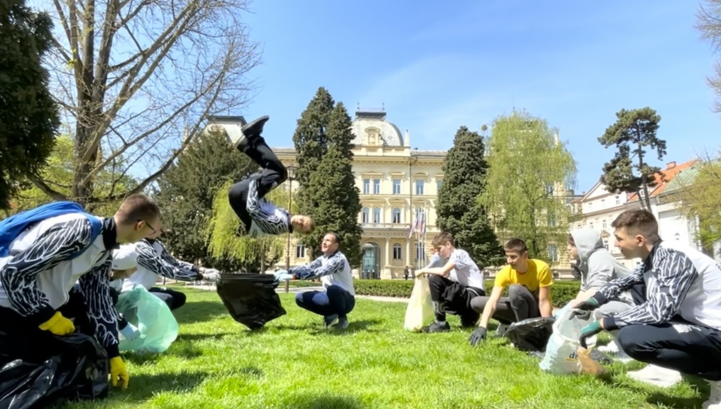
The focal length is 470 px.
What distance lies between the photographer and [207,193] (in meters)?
33.4

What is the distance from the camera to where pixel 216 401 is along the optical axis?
123 inches

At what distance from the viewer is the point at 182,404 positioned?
3043mm

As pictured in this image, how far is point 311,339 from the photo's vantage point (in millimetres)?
5937

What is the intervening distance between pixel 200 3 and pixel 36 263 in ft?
31.6

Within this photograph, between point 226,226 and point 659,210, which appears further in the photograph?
point 659,210

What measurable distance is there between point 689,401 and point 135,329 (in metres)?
5.06

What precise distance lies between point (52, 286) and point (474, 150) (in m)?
37.7

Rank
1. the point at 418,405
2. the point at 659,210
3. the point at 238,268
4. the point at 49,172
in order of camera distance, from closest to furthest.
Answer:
the point at 418,405, the point at 49,172, the point at 238,268, the point at 659,210

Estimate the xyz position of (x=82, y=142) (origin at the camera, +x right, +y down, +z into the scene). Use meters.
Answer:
(-6.21, -1.38, 10.43)

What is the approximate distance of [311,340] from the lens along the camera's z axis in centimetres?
582

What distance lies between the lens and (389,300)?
18.8m

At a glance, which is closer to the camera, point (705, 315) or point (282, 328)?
point (705, 315)

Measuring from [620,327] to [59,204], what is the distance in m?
4.19

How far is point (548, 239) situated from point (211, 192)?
23.3 metres

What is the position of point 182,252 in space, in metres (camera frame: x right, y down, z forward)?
(-12.45, 3.37, 32.53)

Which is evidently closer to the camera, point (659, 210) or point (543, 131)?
point (543, 131)

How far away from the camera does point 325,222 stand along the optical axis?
3784 centimetres

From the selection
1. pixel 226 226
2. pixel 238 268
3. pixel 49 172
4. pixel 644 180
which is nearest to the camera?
pixel 49 172

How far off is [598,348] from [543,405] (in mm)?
2953

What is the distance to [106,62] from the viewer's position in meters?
10.7

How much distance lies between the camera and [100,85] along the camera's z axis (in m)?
10.5

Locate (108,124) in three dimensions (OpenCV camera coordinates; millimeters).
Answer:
(-5621, -1780, 10437)
